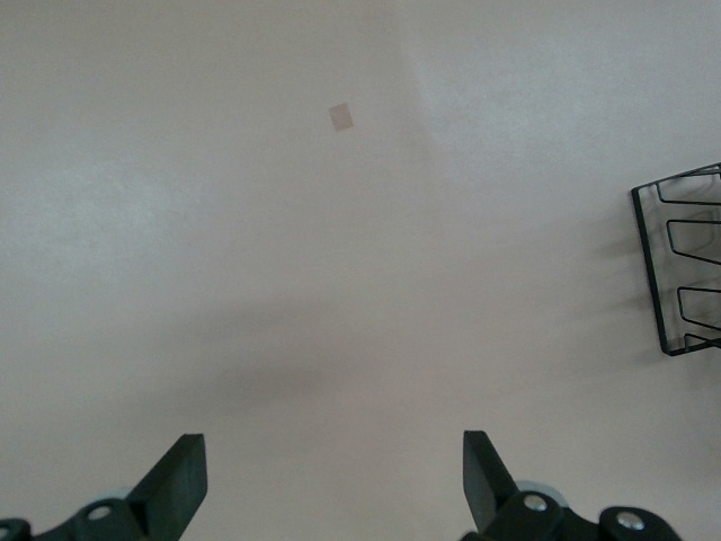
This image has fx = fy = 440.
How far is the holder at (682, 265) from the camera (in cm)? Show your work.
True size ≈ 23.1 cm
Opposite edges: (675, 175), (675, 355)
Size in the image = 355 - 175 = 180 px
Depth = focal length × true size / size in the image = 440 × 23.1 / 180 = 56.5 cm
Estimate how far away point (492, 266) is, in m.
0.557
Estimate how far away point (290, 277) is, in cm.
56.5
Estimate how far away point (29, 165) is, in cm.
54.9
